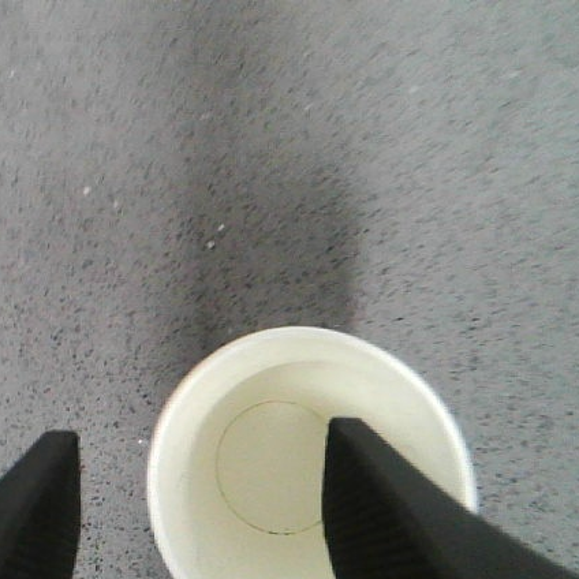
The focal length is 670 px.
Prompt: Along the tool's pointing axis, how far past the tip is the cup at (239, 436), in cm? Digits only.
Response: 16.3

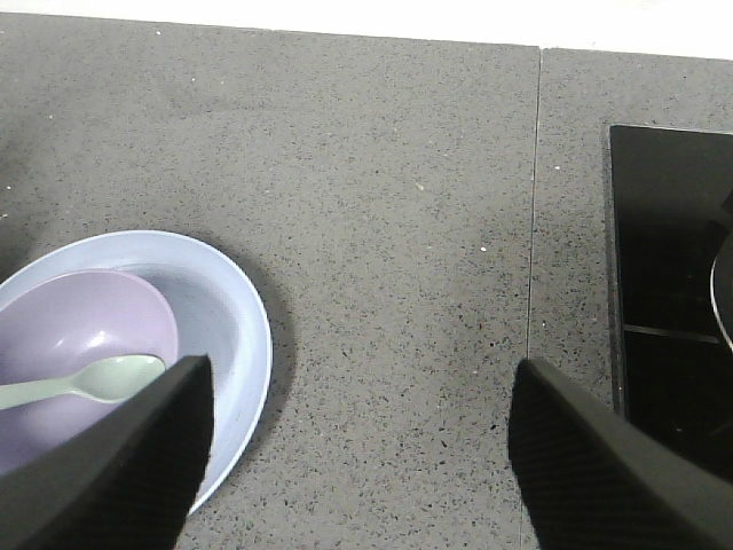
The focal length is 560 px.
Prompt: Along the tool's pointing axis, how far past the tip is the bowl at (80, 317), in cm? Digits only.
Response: 26.3

